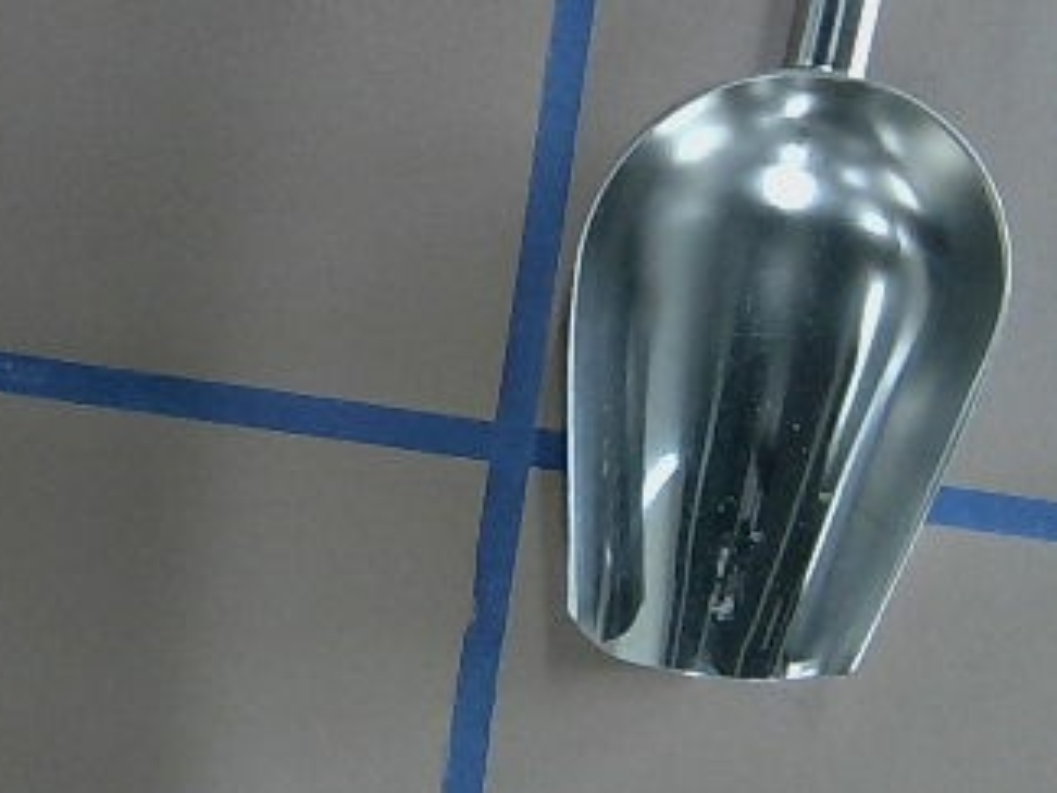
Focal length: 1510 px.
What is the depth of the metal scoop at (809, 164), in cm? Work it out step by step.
Actual size ≈ 8.3 cm
Edges: (663, 116), (1007, 230)
Size in pixels = sqrt((1007 - 663)^2 + (230 - 116)^2) = 362 px
Distance from the camera = focal length * actual size / size in pixels = 1510 * 8.3 / 362 = 34.6 cm
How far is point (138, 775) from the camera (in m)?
0.371
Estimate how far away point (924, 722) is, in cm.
38.0
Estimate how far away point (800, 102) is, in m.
0.344
